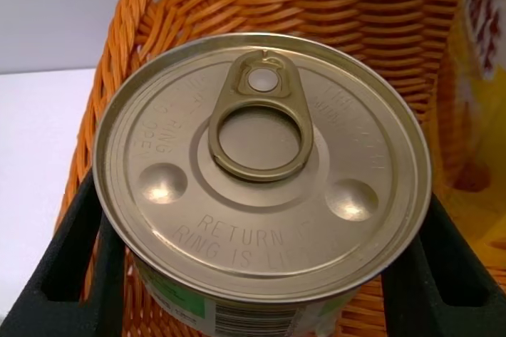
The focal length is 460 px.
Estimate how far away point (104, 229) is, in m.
0.10
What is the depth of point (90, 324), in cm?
7.9
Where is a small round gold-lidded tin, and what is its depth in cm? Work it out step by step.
Pixel: (263, 154)
Opposite edges: (139, 69), (367, 280)
Size in pixels = sqrt((367 - 139)**2 + (280 - 69)**2) = 311 px
True size ~ 6.7 cm
Depth = focal length * true size / size in pixels = 460 * 6.7 / 311 = 9.9 cm
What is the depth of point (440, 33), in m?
0.19
